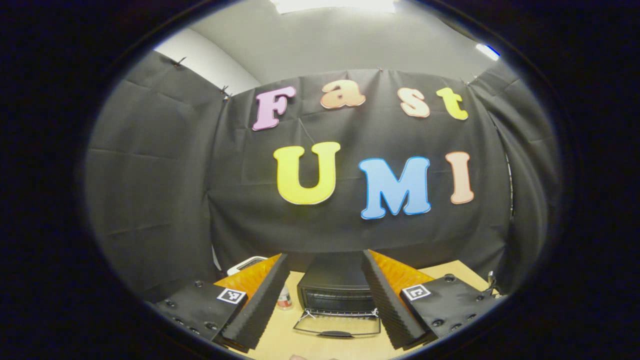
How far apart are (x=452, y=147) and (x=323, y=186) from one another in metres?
0.75

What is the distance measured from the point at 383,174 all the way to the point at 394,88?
591mm

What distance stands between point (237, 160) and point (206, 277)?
87.5 cm

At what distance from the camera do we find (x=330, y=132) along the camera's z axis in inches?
30.12

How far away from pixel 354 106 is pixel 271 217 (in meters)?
0.79

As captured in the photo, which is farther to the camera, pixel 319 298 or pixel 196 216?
pixel 196 216

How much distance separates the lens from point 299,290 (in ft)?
1.28

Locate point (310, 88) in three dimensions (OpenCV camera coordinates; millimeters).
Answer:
(-63, -646, 812)

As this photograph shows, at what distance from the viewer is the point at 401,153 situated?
696 mm

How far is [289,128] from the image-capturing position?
2.648 ft

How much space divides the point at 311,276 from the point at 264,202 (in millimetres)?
487

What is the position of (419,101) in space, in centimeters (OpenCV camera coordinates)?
(56.1, -52.7, 67.6)

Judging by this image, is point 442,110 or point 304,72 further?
point 304,72

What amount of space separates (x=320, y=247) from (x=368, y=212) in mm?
303

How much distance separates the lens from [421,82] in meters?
0.67

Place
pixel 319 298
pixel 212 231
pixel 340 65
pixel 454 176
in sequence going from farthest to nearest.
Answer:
pixel 340 65 > pixel 212 231 > pixel 454 176 > pixel 319 298

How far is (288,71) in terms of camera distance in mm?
1768

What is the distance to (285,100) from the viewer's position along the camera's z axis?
0.83 metres

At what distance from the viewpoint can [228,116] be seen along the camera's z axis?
35.52 inches

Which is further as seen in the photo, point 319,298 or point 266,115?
point 266,115

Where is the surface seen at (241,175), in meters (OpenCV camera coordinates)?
(-0.449, -0.045, 0.820)

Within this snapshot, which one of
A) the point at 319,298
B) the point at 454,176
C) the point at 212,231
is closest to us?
the point at 319,298

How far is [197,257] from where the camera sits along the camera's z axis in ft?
2.06
